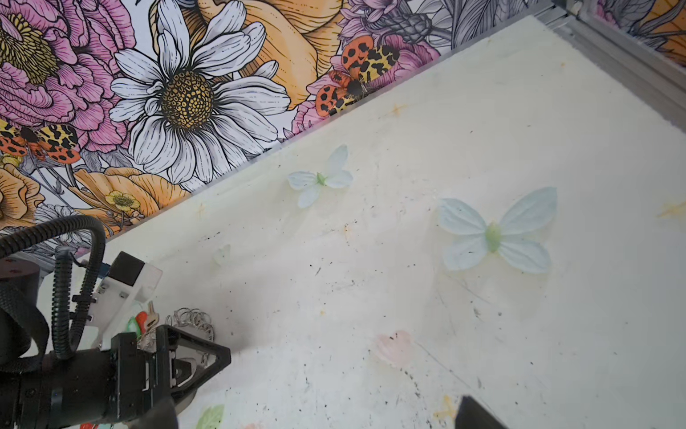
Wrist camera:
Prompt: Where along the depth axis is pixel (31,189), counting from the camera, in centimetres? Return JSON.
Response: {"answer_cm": 55.8}

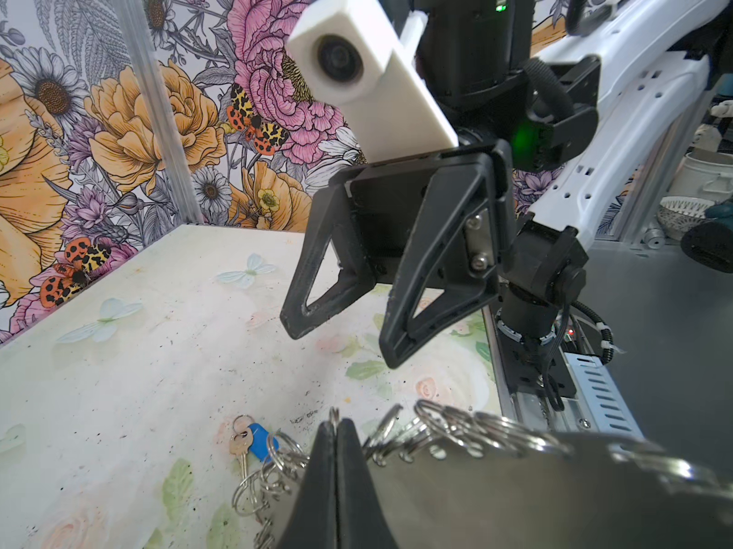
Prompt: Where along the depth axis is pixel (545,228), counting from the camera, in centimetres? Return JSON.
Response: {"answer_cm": 36.4}

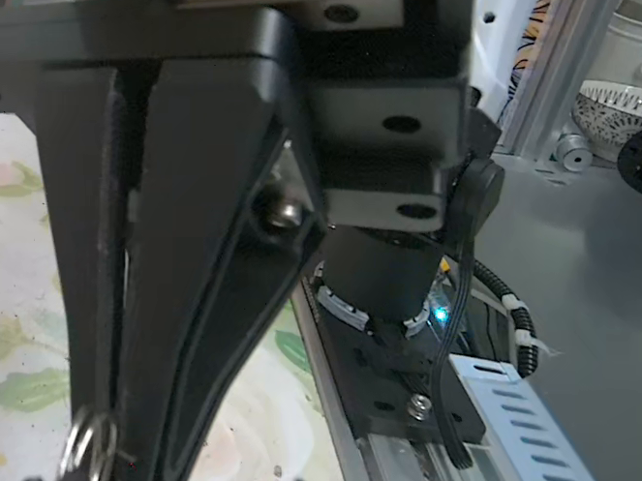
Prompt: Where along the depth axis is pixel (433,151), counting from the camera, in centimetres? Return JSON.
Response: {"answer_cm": 14.6}

